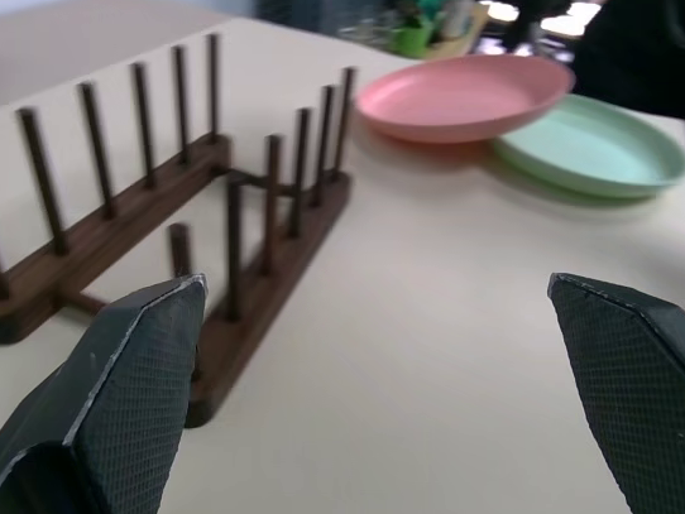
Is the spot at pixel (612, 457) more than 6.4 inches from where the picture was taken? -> No.
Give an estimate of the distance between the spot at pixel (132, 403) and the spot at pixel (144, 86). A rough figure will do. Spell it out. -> Ten inches.
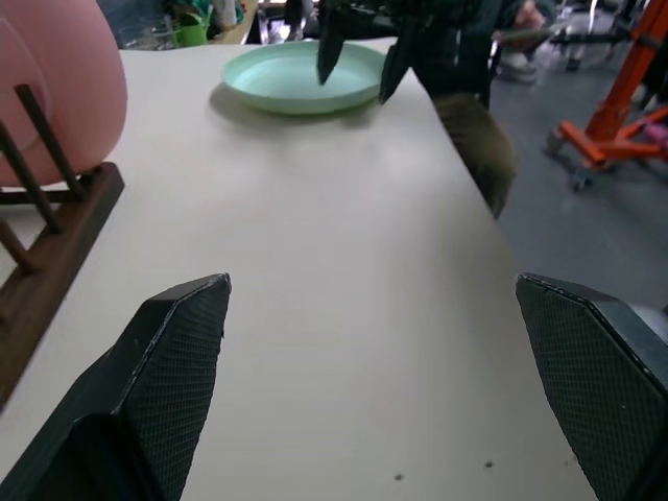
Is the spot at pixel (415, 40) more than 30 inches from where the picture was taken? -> No.
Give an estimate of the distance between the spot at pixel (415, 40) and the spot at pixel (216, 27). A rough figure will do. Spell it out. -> Forty-two inches.
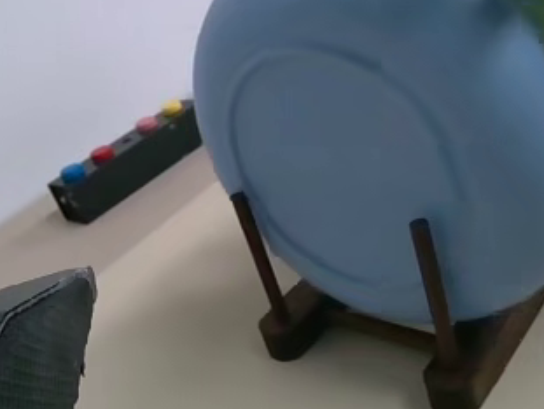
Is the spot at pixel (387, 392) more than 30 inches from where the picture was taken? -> No.
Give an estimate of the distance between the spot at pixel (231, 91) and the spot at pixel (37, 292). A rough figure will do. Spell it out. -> Nine inches.
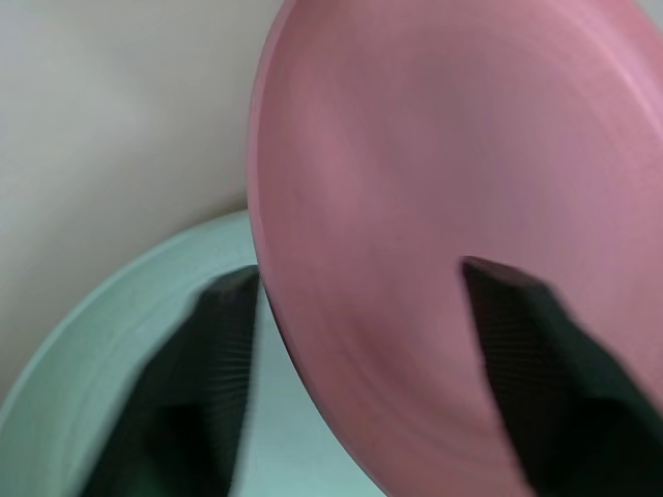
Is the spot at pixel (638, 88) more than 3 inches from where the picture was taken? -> Yes.
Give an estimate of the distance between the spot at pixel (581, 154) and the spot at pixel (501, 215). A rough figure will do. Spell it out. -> Two inches.
